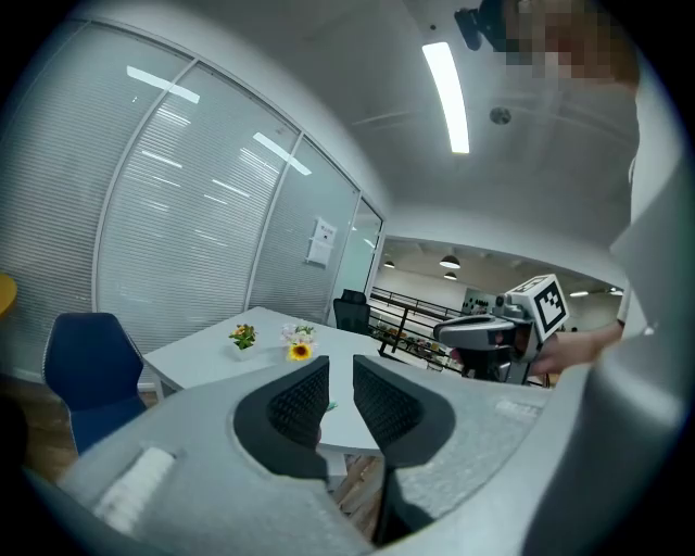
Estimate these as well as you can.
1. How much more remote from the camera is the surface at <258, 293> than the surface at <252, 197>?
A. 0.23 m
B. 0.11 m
A. 0.23 m
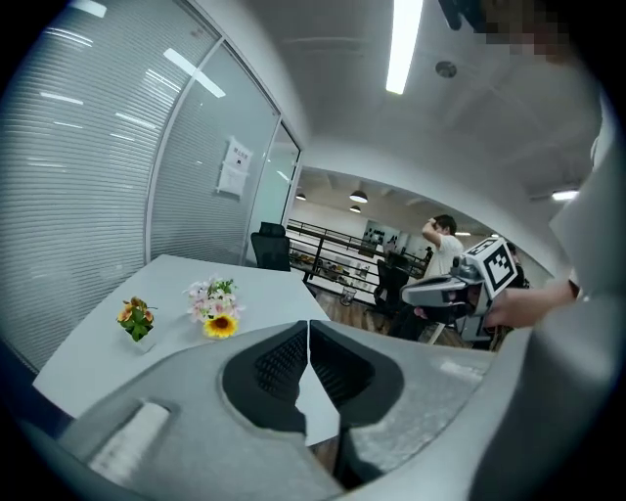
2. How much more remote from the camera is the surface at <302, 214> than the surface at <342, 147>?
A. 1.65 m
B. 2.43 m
B. 2.43 m
